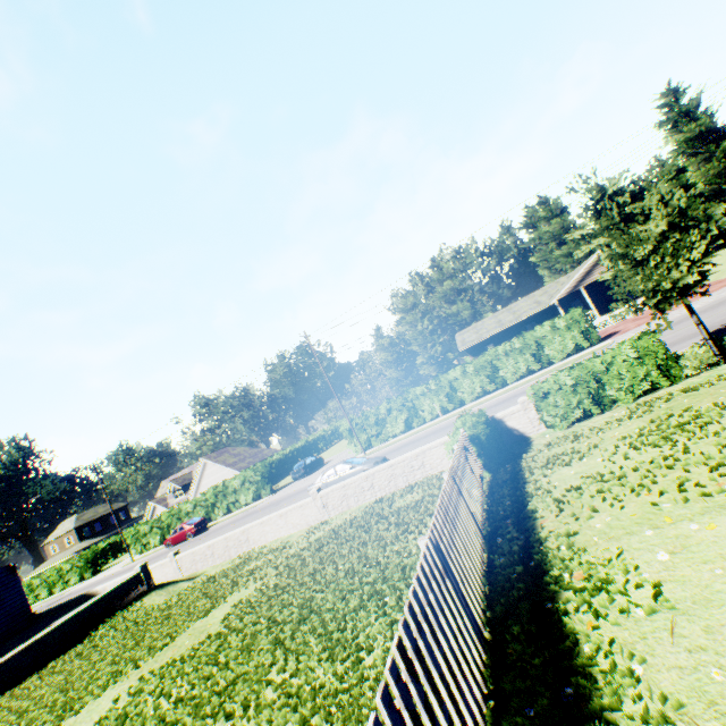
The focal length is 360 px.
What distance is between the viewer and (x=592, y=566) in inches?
160

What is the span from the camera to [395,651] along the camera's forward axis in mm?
2303

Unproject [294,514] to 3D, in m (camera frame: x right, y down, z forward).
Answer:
(-3.26, 7.20, 17.25)

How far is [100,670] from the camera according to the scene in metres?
8.77

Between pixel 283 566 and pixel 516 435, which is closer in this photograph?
pixel 283 566

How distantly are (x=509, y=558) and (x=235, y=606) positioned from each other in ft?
24.6

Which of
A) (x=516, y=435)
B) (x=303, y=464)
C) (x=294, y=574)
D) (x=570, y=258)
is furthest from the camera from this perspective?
(x=570, y=258)

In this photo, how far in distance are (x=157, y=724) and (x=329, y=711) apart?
3043mm

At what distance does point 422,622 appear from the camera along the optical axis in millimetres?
2811

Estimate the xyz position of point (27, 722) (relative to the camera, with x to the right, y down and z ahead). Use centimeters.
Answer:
(-690, 739, 748)

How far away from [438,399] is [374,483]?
16.0m

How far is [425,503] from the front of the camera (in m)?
10.2

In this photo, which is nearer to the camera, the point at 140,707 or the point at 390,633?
the point at 390,633

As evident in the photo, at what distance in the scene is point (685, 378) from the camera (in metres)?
11.4

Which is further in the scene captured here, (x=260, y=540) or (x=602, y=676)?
(x=260, y=540)

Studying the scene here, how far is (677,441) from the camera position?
5988mm

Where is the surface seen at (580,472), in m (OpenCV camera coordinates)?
(4.10, 2.06, 6.84)

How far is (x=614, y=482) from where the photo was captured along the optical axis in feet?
18.3

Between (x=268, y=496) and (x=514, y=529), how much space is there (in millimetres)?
34931

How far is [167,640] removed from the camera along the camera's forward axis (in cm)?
891

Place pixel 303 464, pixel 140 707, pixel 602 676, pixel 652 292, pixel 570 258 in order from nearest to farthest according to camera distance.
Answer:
pixel 602 676, pixel 140 707, pixel 652 292, pixel 303 464, pixel 570 258

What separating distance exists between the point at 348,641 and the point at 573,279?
124ft

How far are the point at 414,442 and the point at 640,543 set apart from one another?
70.2 feet
